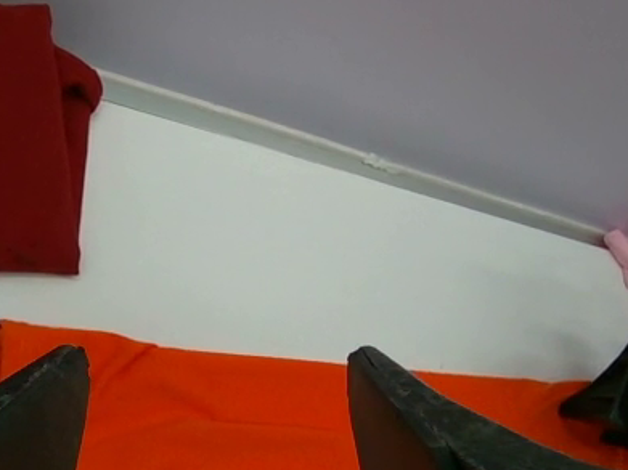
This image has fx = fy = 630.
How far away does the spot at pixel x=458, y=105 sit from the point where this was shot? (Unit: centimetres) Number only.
62
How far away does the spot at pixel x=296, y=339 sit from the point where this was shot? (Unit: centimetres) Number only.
51
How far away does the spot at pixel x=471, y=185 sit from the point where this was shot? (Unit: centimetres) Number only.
73
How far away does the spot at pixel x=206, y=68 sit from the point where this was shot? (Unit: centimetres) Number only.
57
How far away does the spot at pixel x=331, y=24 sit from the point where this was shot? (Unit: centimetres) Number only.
54
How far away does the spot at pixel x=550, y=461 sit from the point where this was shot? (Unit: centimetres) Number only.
8
